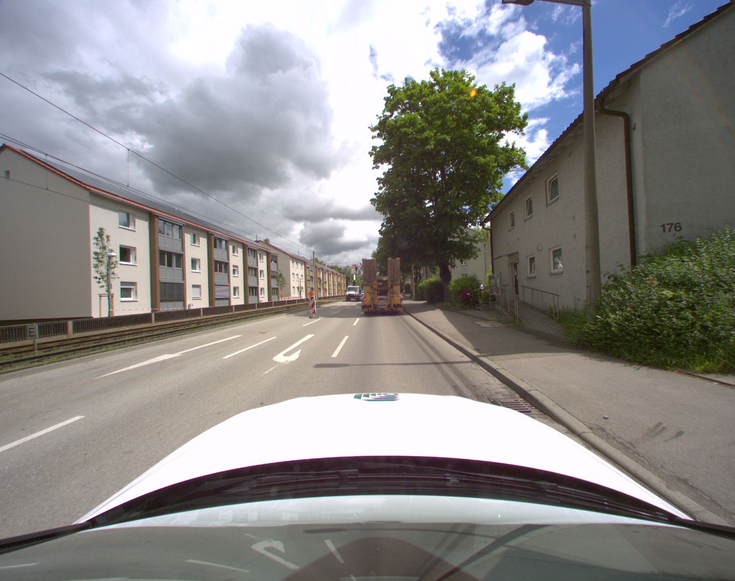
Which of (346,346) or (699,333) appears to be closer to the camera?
(699,333)

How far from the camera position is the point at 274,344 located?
8.24 metres

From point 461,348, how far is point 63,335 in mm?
15911

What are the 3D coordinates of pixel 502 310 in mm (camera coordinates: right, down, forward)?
(6141, 1027, 13010)

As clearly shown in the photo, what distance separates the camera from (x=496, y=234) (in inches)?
720

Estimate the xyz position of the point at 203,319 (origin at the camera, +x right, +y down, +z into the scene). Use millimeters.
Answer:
(-11519, 2034, 18724)

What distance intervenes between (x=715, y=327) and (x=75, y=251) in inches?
1112

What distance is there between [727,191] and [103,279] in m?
28.8

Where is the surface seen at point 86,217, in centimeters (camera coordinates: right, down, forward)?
(-1859, -457, 1784)

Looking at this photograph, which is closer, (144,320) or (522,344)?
(522,344)

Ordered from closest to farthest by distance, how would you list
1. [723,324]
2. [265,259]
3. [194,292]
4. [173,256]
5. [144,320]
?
1. [723,324]
2. [144,320]
3. [173,256]
4. [194,292]
5. [265,259]

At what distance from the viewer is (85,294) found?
58.2ft

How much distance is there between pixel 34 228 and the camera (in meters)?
18.1

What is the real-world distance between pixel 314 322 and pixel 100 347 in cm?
795

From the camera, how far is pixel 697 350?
422 cm

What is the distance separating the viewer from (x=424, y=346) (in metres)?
7.46

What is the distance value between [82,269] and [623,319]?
87.6 feet

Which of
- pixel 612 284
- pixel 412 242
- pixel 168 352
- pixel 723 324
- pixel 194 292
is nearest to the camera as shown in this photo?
pixel 723 324

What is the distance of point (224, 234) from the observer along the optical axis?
3320 cm

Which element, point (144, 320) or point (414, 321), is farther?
point (144, 320)

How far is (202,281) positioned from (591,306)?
31.4 meters

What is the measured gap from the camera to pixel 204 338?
31.8ft

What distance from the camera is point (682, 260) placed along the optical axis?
17.4 ft
